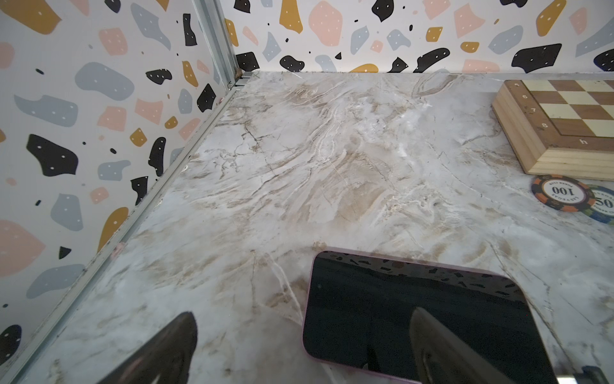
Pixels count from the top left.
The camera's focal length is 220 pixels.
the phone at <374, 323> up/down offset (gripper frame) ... down 5 cm
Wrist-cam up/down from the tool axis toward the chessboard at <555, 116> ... up
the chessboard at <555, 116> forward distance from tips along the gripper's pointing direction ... 16 cm
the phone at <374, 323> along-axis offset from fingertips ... 3 cm
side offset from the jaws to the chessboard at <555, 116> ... right 25 cm
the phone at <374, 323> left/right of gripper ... right
